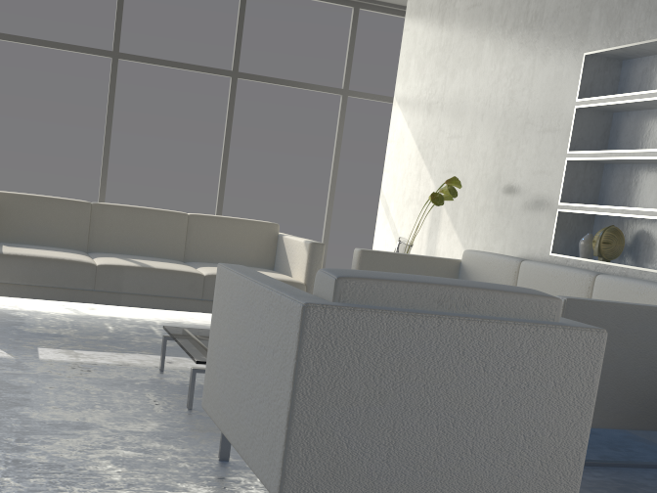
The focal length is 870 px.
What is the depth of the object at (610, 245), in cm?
410.0
